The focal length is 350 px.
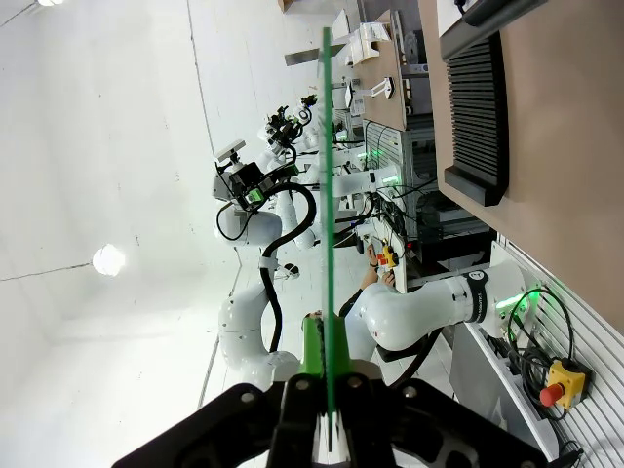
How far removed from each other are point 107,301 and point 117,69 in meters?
3.256

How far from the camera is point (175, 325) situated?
4.131m

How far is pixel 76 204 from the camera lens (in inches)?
166.02

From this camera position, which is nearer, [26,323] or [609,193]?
[609,193]

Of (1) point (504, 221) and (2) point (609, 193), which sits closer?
(2) point (609, 193)

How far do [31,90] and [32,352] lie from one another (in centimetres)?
349.7

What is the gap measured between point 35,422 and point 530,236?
4.278 m

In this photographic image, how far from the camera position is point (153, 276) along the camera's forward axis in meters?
5.021

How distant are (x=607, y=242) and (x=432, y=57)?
1.874 feet

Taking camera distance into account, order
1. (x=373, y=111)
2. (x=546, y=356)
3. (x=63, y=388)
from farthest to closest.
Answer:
1. (x=63, y=388)
2. (x=373, y=111)
3. (x=546, y=356)

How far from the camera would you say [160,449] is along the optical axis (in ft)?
0.246

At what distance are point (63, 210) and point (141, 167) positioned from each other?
139.2cm

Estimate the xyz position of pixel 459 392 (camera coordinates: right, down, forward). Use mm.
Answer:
(526, 548, 1107)

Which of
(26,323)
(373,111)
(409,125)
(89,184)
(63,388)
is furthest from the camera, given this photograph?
(89,184)

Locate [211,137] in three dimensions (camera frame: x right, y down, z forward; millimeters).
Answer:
(-1342, -1341, 4358)

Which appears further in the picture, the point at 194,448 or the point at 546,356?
the point at 546,356

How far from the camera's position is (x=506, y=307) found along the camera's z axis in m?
0.731

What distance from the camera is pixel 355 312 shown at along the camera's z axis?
0.801 metres

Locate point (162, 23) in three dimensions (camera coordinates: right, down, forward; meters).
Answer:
(-1.922, -2.752, 3.592)

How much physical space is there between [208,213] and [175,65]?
2.096m

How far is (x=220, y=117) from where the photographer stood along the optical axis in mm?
4270

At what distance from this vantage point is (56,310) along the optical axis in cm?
392.9

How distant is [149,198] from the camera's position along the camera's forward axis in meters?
4.528
